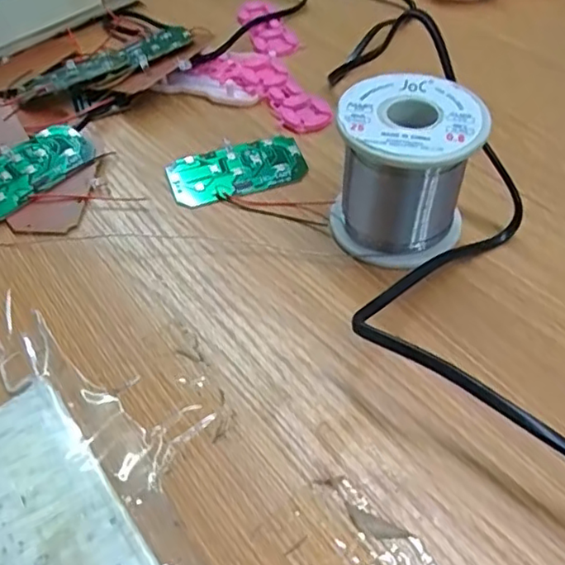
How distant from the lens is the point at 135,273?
0.288m

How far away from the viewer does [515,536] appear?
0.206m

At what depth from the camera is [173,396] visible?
24.2 centimetres

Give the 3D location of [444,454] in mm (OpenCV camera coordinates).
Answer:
(60, 63, 225)

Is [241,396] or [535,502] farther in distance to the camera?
[241,396]

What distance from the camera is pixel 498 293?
274 mm

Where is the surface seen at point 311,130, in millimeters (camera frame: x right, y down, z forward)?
(17, -90, 359)

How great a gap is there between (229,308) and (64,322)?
75mm

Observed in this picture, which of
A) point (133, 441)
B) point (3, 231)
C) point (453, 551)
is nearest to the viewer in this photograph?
point (453, 551)

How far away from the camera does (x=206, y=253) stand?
0.296 m

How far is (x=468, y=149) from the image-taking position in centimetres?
24.6

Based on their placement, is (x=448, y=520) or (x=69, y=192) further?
(x=69, y=192)

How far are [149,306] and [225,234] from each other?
0.057 meters

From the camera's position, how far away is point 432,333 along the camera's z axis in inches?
10.01

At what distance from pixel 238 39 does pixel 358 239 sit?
20.3 cm

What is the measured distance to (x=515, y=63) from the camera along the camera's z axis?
0.409 meters

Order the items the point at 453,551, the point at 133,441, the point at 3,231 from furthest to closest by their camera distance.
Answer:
1. the point at 3,231
2. the point at 133,441
3. the point at 453,551

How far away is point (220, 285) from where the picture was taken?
0.923ft

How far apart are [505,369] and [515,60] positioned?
0.839 ft

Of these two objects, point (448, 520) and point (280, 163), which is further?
point (280, 163)

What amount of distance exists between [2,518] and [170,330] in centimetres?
9.7

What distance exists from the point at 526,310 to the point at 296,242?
0.109m

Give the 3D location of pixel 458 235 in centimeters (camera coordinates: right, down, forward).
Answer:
(8.4, -2.2, 29.4)
